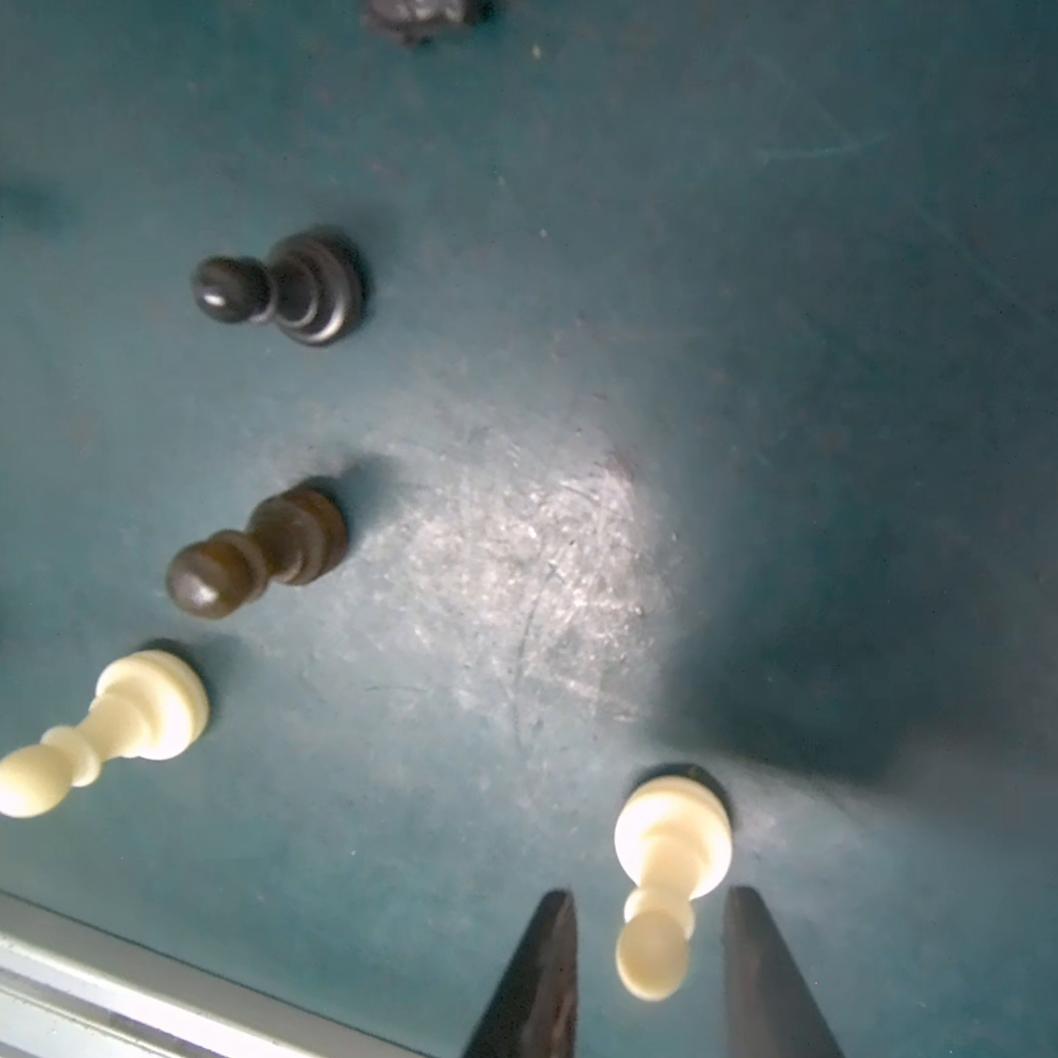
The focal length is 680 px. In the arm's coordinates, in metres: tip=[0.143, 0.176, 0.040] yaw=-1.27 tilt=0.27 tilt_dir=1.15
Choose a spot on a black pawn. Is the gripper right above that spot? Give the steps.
Black pawn: pixel (298, 291)
Going straight down, the gripper lands at: (641, 894)
Gap right in the image ≈ -0.056 m
Gap up in the image ≈ 0.082 m
Image right, in the arm's axes = (cos(yaw), sin(yaw)) = (cos(-1.27), sin(-1.27)) = (0.296, -0.955)
Image up, in the arm's axes = (-sin(yaw), cos(yaw)) = (0.955, 0.296)
Move = gap right × image right + gap up × image up = -0.056 × (0.296, -0.955) + 0.082 × (0.955, 0.296) = (0.062, 0.078) m
New position = tip + move = (0.143, 0.176) + (0.062, 0.078) = (0.205, 0.254) m
Distance to move = √(0.062² + 0.078²) = 0.100 m
Lined up (within 0.02 m)? 0.100 ≥ 0.02, so no
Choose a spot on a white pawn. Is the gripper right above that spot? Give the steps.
White pawn: pixel (151, 697)
Going straight down, the gripper lands at: (641, 894)
Gap right in the image ≈ -0.102 m
Gap up in the image ≈ 0.012 m
Image right, in the arm's axes = (cos(yaw), sin(yaw)) = (cos(-1.27), sin(-1.27)) = (0.296, -0.955)
Image up, in the arm's axes = (-sin(yaw), cos(yaw)) = (0.955, 0.296)
Move = gap right × image right + gap up × image up = -0.102 × (0.296, -0.955) + 0.012 × (0.955, 0.296) = (-0.019, 0.101) m
New position = tip + move = (0.143, 0.176) + (-0.019, 0.101) = (0.124, 0.277) m
Distance to move = √((-0.019)² + 0.101²) = 0.103 m
Lined up (within 0.02 m)? 0.103 ≥ 0.02, so no
